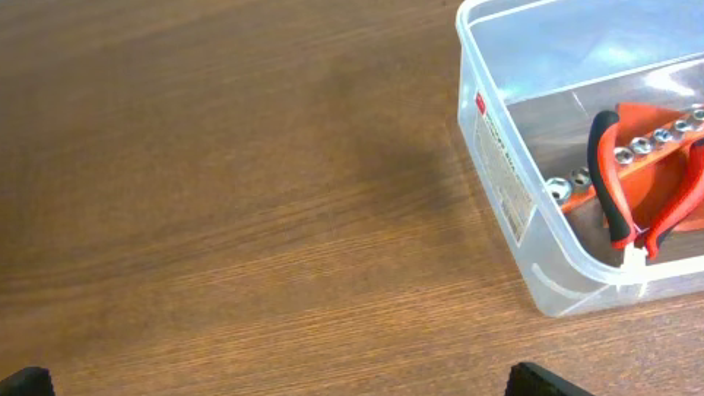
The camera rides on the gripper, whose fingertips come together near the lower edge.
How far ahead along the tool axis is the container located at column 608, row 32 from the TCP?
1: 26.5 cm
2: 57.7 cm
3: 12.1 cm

1

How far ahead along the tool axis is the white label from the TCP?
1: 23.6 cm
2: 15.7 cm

2

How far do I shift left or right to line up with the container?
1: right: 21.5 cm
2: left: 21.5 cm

1

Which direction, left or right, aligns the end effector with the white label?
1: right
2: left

1

